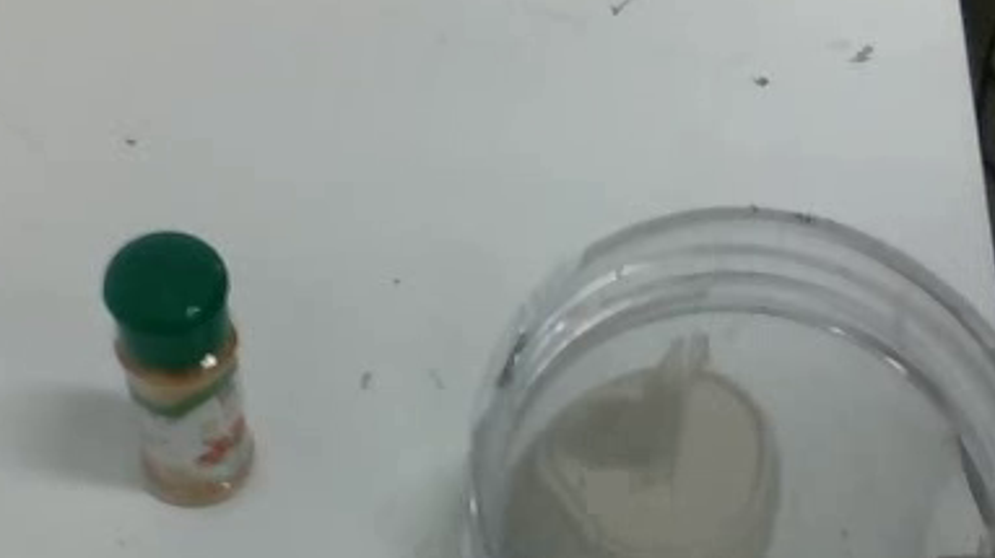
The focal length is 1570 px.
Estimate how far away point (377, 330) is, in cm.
57.1
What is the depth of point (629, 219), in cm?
60.6
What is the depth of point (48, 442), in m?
0.539
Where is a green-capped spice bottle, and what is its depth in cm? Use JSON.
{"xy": [164, 279], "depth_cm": 45.2}
